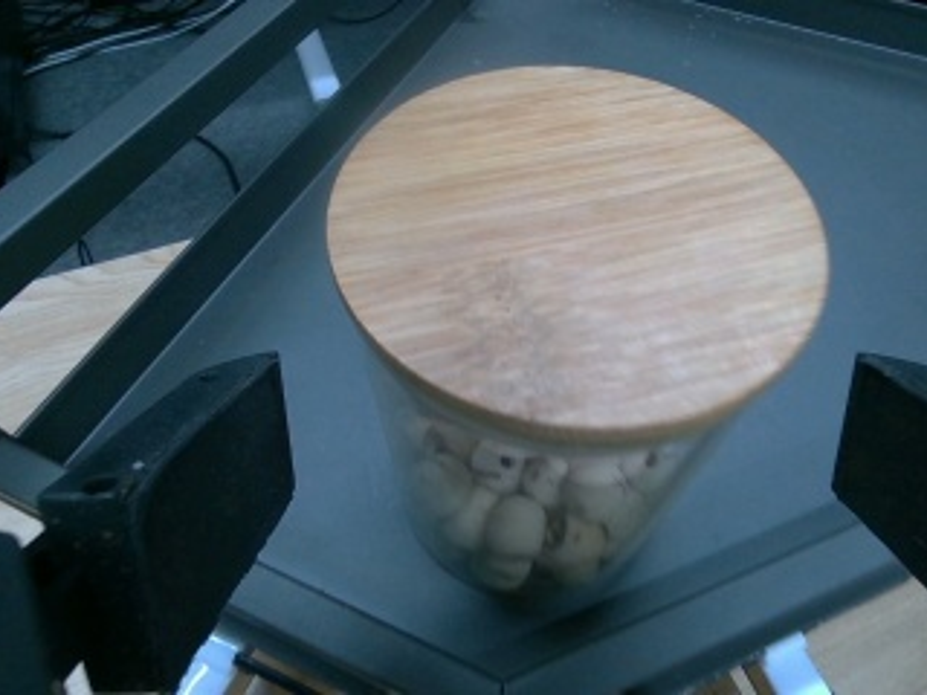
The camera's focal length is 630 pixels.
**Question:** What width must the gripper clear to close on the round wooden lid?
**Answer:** Approximately 66 millimetres

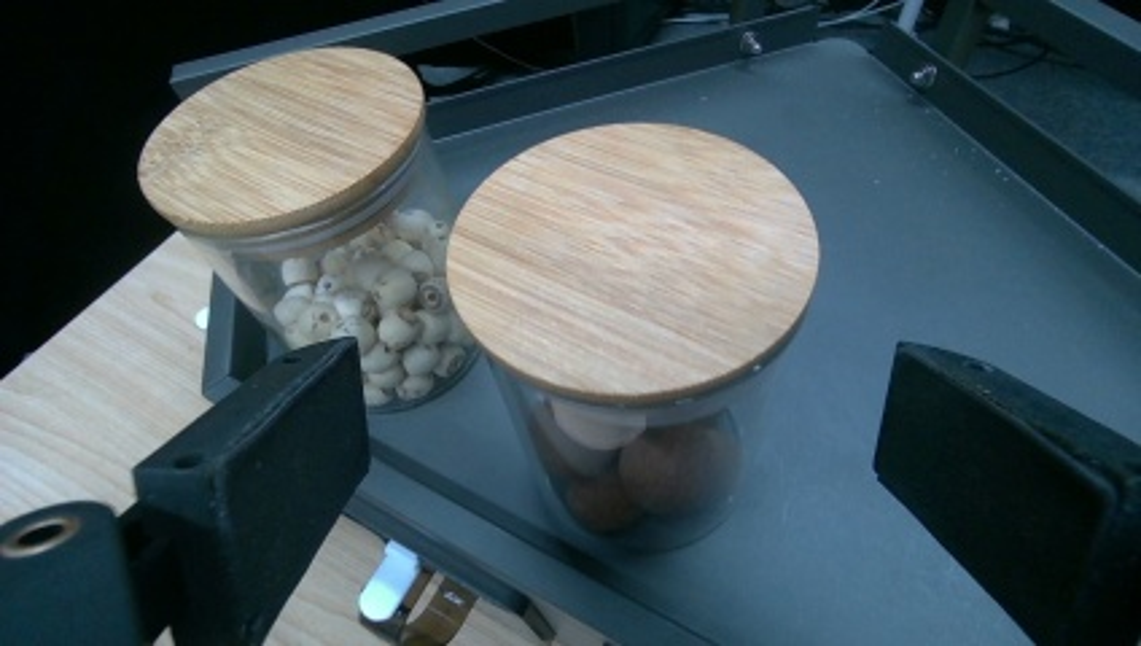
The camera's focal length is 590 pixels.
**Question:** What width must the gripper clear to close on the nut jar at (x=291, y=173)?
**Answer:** Approximately 63 millimetres

